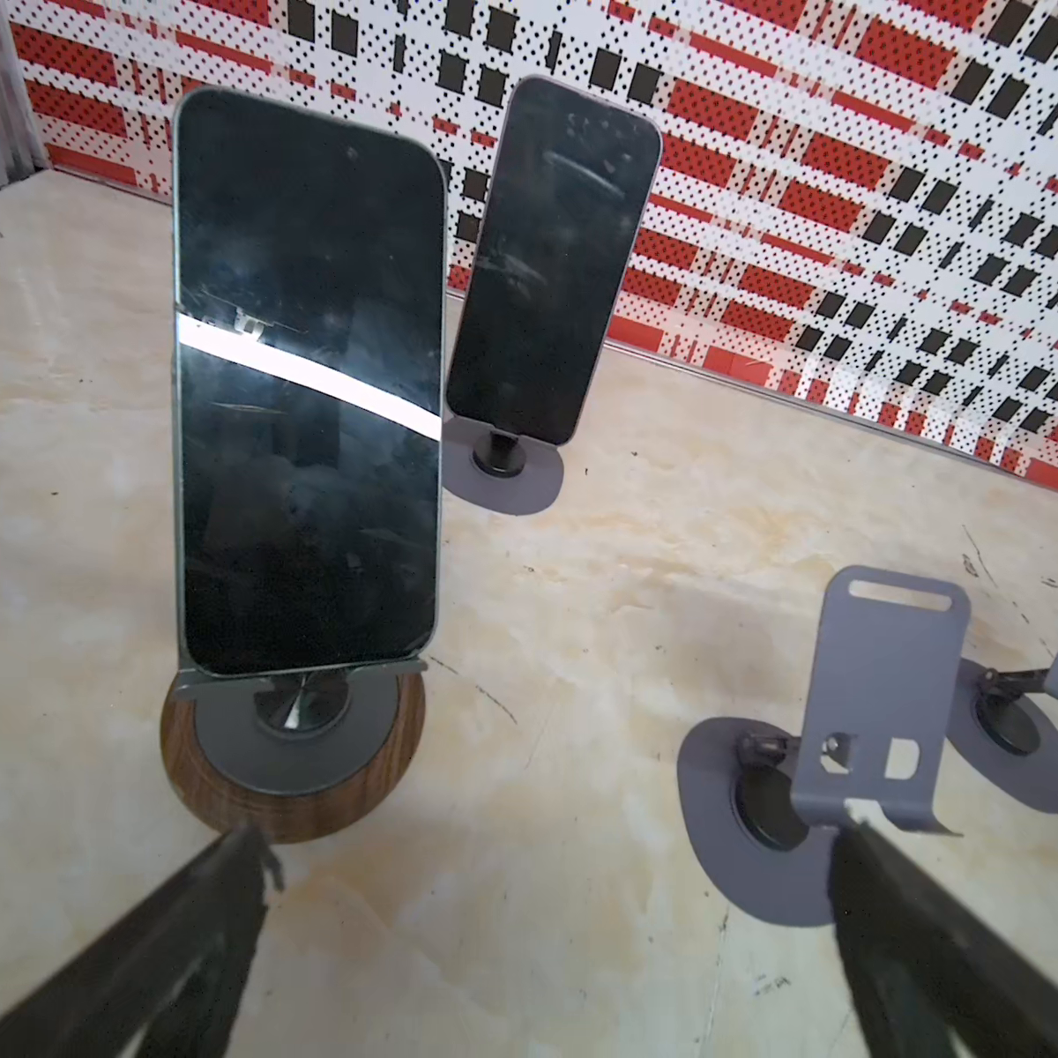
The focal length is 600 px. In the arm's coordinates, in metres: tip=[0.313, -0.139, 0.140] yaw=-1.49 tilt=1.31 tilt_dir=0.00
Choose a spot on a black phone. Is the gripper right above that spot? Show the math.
Black phone: pixel (307, 384)
Where the gripper would land: (419, 1041)
Offset right in the image ≈ -0.068 m
Offset up in the image ≈ 0.115 m
Image right, in the arm's axes = (cos(yaw), sin(yaw)) = (cos(-1.49), sin(-1.49)) = (0.081, -0.997)
Image up, in the arm's axes = (-sin(yaw), cos(yaw)) = (0.997, 0.081)
Move = offset right · image right + offset up · image up = -0.068 · (0.081, -0.997) + 0.115 · (0.997, 0.081) = (0.109, 0.077) m
Target = tip + move = (0.313, -0.139) + (0.109, 0.077) = (0.422, -0.062) m
Distance to move = √(0.109² + 0.077²) = 0.133 m
Lined up (within 0.02 m)? 0.133 ≥ 0.02, so no
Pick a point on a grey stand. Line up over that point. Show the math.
Grey stand: pixel (514, 477)
Where the gripper would land: (419, 1041)
Offset right in the image ≈ 0.020 m
Offset up in the image ≈ 0.253 m
Image right, in the arm's axes = (cos(yaw), sin(yaw)) = (cos(-1.49), sin(-1.49)) = (0.081, -0.997)
Image up, in the arm's axes = (-sin(yaw), cos(yaw)) = (0.997, 0.081)
Move = offset right · image right + offset up · image up = 0.020 · (0.081, -0.997) + 0.253 · (0.997, 0.081) = (0.254, 0.001) m
Target = tip + move = (0.313, -0.139) + (0.254, 0.001) = (0.567, -0.138) m
Distance to move = √(0.254² + 0.001²) = 0.254 m
Lined up to begin with (within 0.02 m)? 0.254 ≥ 0.02, so no
